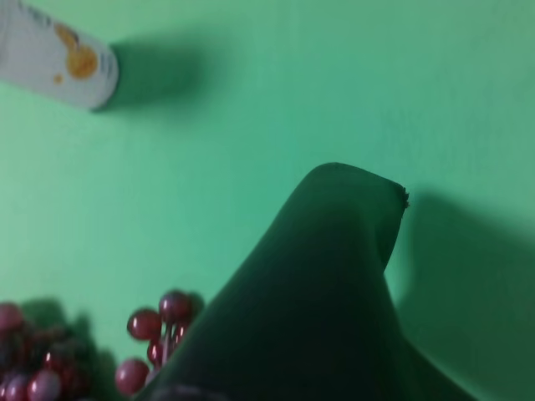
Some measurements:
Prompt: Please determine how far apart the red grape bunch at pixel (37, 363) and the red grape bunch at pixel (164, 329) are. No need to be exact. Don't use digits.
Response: Four inches

